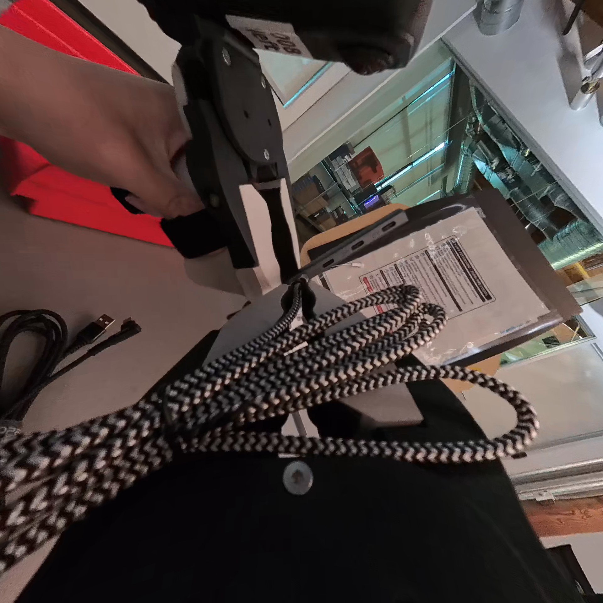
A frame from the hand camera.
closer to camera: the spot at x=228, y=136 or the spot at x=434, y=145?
The spot at x=228, y=136

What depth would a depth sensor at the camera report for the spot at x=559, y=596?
4 cm

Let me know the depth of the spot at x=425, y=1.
9 cm

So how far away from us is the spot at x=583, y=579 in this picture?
215 cm

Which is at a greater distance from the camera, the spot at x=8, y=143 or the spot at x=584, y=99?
The spot at x=584, y=99

